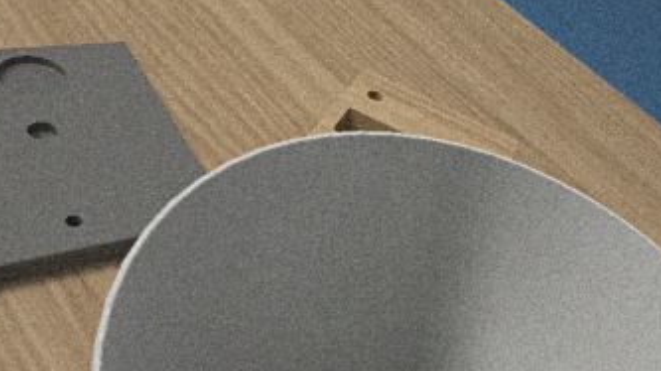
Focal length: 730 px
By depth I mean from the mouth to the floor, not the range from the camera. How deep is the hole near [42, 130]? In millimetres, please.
5mm
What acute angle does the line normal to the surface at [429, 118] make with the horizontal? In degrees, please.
90°
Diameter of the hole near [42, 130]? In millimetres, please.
11mm
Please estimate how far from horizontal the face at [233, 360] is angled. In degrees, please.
79°
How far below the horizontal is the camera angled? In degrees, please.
40°
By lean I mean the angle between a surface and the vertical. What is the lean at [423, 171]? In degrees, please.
0°
